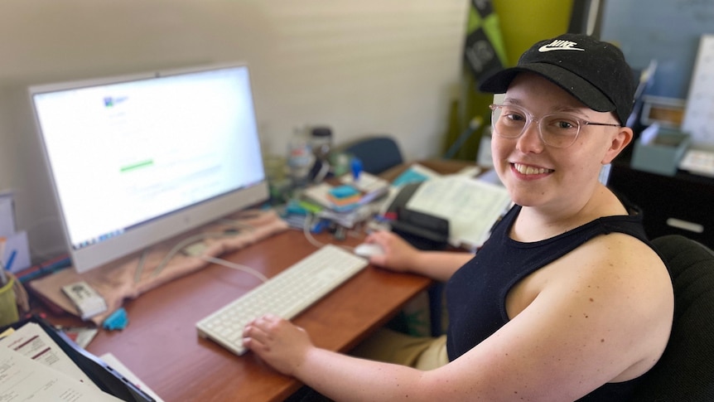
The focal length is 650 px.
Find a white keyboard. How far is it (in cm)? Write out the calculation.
Position in the image: (282, 294)
Edges: (200, 336), (358, 256)
Apparent span = √((358 - 200)² + (336 - 256)²) = 177 px
True span ≈ 34.4 cm
Distance from the camera = focal length · true span / apparent span = 650 · 34.4 / 177 = 126.3 cm
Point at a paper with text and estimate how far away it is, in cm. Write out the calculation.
Position in the image: (462, 206)
Edges: (413, 194), (500, 215)
Apparent span = √((500 - 413)² + (215 - 194)²) = 89 px
True span ≈ 21.7 cm
Distance from the camera = focal length · true span / apparent span = 650 · 21.7 / 89 = 158.5 cm
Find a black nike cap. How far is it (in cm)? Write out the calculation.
Position in the image: (576, 73)
Edges: (487, 78), (633, 81)
Apparent span = √((633 - 487)² + (81 - 78)²) = 146 px
True span ≈ 20.6 cm
Distance from the camera = focal length · true span / apparent span = 650 · 20.6 / 146 = 91.7 cm
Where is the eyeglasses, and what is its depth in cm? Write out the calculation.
Position in the image: (547, 124)
Edges: (492, 119), (619, 126)
Apparent span = √((619 - 492)² + (126 - 119)²) = 127 px
True span ≈ 18.5 cm
Distance from the camera = focal length · true span / apparent span = 650 · 18.5 / 127 = 94.7 cm
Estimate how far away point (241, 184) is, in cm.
150.3
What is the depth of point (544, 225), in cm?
101.4
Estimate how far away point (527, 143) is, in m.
0.943
